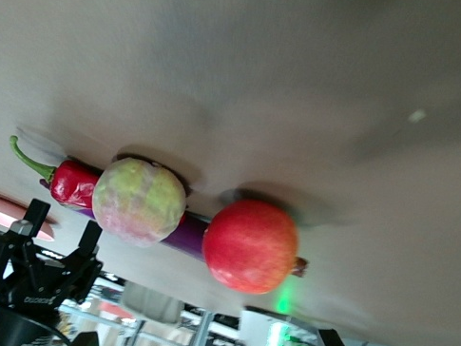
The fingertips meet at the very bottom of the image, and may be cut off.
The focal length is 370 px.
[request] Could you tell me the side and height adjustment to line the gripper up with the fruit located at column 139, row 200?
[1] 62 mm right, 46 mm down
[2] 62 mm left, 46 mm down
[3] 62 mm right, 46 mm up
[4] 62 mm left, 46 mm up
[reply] [4] 62 mm left, 46 mm up
